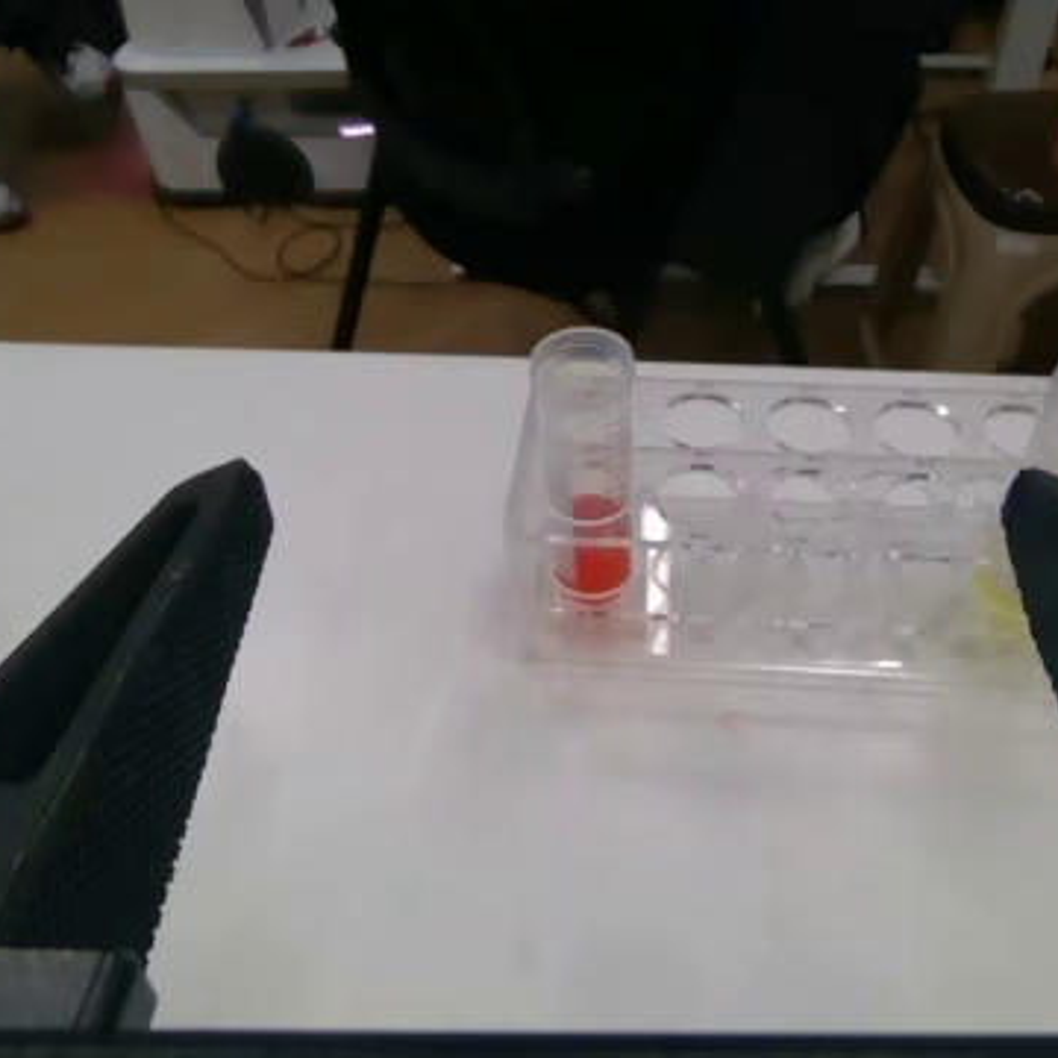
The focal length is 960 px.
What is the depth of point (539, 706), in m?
0.342
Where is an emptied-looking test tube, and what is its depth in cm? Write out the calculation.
Position in the image: (583, 354)
Edges: (542, 467), (630, 467)
Apparent size = 630 - 542 = 88 px
Real size ~ 2.7 cm
Distance = focal length * real size / apparent size = 960 * 2.7 / 88 = 29.5 cm
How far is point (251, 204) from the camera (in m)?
2.005
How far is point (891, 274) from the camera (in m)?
1.365
